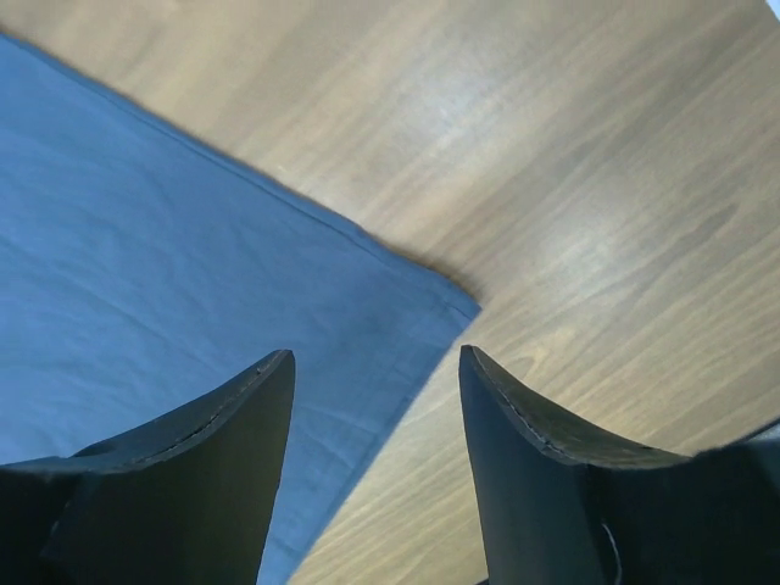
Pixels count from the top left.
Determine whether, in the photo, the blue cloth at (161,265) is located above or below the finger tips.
above
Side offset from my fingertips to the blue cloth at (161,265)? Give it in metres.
left: 0.139 metres
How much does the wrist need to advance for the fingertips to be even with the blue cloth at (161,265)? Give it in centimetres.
roughly 12.8 centimetres
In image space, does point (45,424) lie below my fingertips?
yes
